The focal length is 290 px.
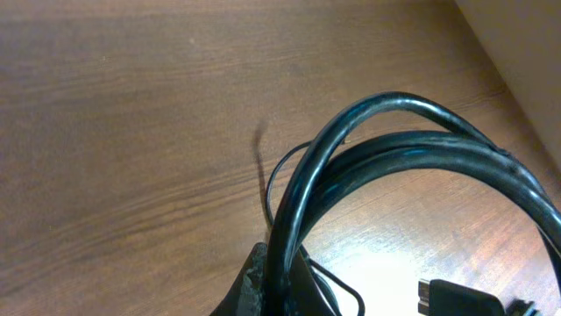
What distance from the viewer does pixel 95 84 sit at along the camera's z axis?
0.320 m

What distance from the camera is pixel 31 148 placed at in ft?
0.907

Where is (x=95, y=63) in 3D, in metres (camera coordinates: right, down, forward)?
(-0.216, -0.110, 0.327)

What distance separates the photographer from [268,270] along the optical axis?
7.3cm

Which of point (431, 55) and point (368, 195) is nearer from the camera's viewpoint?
point (368, 195)

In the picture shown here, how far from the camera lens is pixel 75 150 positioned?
29.1 cm

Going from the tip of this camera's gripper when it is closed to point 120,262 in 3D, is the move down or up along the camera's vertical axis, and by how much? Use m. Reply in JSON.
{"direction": "down", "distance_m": 0.067}

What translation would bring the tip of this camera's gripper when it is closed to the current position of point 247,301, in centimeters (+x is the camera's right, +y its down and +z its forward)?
(-0.6, -0.4, -3.6)

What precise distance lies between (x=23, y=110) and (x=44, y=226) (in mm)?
122

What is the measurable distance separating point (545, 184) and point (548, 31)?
0.331 meters

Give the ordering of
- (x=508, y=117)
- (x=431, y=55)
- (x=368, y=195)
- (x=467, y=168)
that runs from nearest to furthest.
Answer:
(x=467, y=168)
(x=368, y=195)
(x=431, y=55)
(x=508, y=117)

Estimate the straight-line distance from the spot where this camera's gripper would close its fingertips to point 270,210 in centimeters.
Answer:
25.6

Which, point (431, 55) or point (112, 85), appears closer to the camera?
point (112, 85)

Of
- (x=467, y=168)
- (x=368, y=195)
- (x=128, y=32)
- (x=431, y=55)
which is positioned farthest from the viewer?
(x=431, y=55)

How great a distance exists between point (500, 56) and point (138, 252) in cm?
86.5

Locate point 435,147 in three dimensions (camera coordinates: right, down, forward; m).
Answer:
(0.048, -0.004, 0.089)

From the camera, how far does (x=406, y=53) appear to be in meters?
0.568

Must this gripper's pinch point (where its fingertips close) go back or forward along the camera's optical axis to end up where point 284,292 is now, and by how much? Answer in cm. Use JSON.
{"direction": "back", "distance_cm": 2.7}

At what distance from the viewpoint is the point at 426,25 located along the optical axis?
63.5 centimetres

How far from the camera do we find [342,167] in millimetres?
84

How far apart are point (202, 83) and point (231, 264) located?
0.227 m

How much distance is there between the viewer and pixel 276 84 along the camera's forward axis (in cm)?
41.7

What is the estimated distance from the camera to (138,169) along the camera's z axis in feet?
1.008

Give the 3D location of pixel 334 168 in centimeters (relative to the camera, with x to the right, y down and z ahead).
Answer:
(1.6, 0.3, 8.5)

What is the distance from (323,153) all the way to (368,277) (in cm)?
34.6

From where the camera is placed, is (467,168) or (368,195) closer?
(467,168)

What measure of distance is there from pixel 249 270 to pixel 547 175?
0.817m
